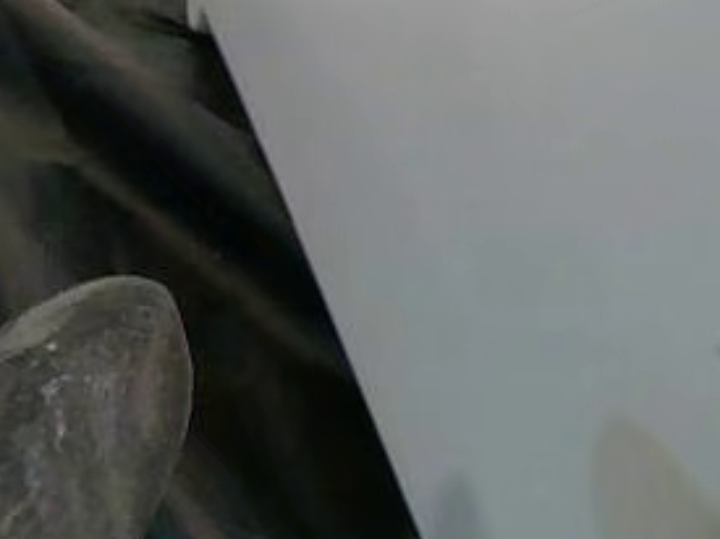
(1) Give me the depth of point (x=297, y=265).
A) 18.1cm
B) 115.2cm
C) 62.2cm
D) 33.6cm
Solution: D
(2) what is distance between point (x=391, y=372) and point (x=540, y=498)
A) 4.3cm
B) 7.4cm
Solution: B
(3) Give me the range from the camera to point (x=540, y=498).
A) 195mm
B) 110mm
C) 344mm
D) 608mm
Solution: A
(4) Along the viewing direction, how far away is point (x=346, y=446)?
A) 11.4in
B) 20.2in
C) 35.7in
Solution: A
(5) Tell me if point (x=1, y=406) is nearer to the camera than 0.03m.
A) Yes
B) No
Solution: B
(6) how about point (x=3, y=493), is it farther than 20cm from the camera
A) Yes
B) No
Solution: B
